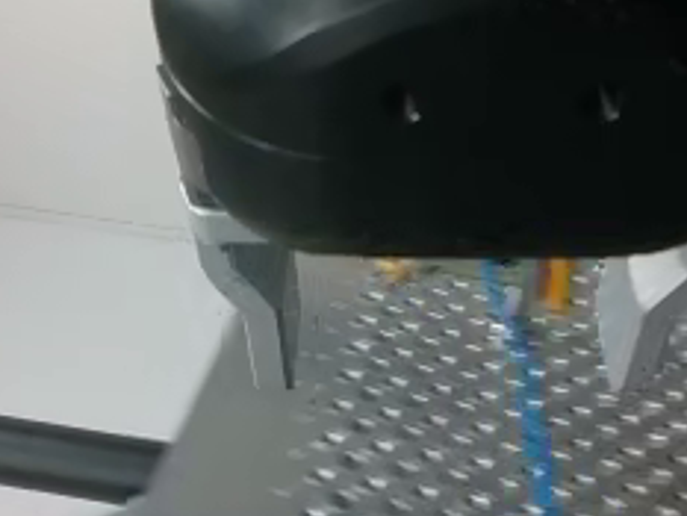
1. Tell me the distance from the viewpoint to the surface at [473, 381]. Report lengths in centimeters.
Around 39.0 cm.
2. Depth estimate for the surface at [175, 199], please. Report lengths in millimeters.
Around 1671 mm.
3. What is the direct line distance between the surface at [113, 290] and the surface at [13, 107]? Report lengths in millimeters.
Around 367 mm.
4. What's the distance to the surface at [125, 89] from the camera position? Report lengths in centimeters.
Around 156.4 cm.
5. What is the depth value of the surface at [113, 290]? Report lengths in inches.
Around 63.0 in.
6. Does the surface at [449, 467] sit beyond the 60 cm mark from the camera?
No.
